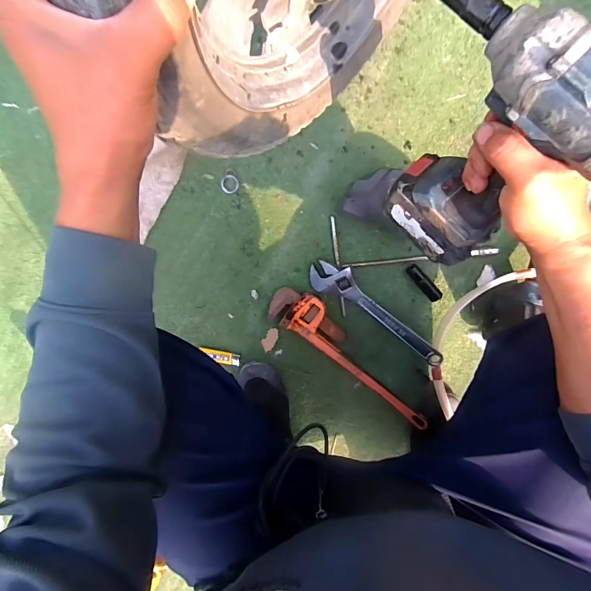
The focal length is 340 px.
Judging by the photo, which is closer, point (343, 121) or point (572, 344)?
point (572, 344)

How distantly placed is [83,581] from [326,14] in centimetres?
53.6

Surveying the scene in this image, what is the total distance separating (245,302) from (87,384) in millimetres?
423

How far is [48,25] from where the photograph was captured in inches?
7.08

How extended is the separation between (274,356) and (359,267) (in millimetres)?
235

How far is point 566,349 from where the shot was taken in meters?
0.31

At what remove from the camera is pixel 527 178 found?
259 mm

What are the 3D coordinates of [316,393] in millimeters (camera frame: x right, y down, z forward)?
(43, 199, 699)

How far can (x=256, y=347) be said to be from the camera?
0.67 metres

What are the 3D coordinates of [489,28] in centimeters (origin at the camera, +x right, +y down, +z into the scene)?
(13.4, -18.4, 23.6)

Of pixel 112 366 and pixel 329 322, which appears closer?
pixel 112 366

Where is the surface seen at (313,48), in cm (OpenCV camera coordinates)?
(2.1, -28.6, 39.6)

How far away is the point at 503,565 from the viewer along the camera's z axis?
0.801ft

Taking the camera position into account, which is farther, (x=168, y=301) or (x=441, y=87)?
(x=168, y=301)

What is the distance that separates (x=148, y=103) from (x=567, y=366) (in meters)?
0.40

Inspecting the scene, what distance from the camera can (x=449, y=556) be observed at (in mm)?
251

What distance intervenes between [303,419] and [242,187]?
466 mm

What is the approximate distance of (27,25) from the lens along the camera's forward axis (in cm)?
17.8

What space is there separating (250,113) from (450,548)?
1.343 ft

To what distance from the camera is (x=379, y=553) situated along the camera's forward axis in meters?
0.25

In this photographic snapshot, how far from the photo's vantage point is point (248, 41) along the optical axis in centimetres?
33.6

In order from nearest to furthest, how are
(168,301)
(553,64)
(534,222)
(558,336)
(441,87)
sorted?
(553,64)
(534,222)
(558,336)
(441,87)
(168,301)

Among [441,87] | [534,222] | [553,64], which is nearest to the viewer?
[553,64]
